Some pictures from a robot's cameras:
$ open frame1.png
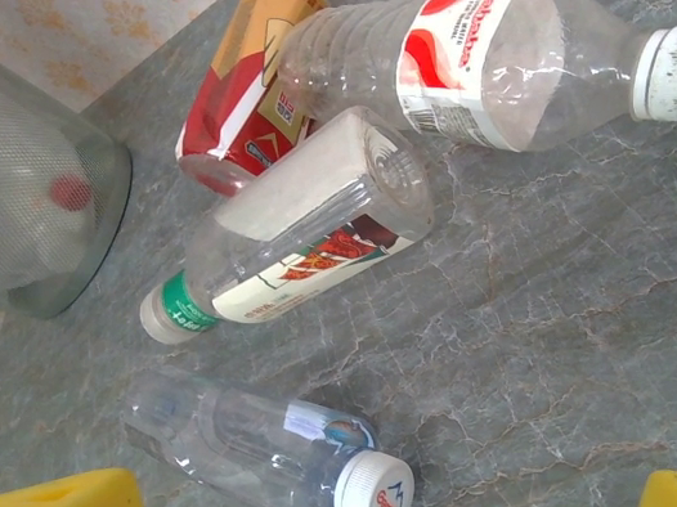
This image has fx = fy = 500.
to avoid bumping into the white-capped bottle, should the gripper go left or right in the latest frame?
Left
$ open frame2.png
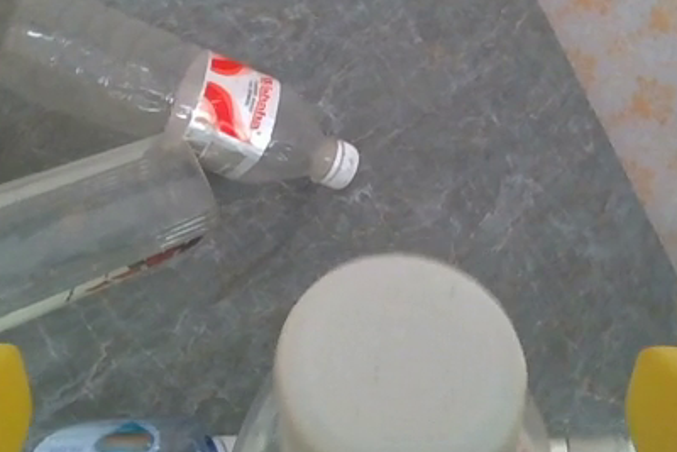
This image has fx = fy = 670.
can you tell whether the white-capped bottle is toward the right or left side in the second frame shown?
Left
